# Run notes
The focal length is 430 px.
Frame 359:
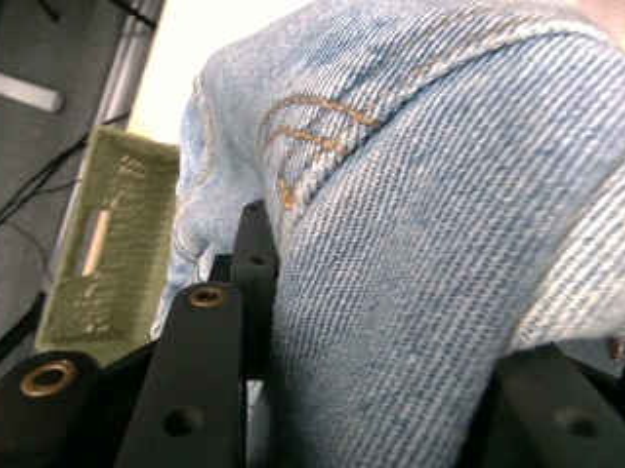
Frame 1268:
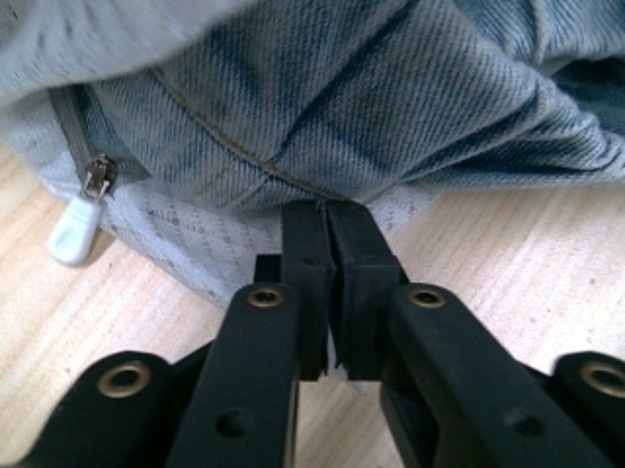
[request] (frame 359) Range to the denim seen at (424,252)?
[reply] Somewhere near 68 millimeters.
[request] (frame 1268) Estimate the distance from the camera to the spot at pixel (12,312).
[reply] The camera is 108 millimeters from the spot at pixel (12,312).
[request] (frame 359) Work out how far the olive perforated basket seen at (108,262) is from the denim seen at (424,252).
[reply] It comes to 485 millimeters.
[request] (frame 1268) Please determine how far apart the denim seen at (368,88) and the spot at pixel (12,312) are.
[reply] My estimate is 106 millimeters.
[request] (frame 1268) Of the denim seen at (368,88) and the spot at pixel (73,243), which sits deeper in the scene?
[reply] The spot at pixel (73,243) is more distant.
